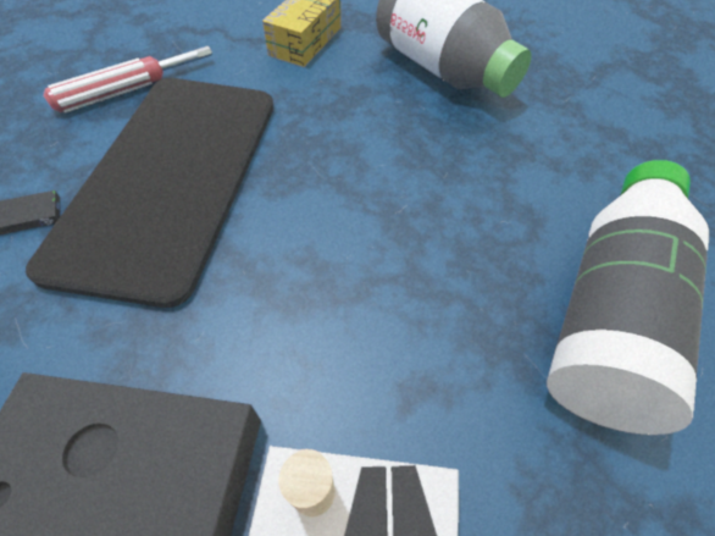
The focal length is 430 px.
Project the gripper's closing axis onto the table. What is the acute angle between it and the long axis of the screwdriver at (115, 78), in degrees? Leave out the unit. 37
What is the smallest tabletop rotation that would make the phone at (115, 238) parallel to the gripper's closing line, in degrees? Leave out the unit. 81
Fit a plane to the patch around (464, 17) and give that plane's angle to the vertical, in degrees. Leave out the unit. 60
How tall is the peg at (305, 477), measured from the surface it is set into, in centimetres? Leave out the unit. 3
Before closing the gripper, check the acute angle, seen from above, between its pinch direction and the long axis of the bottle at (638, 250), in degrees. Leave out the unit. 63
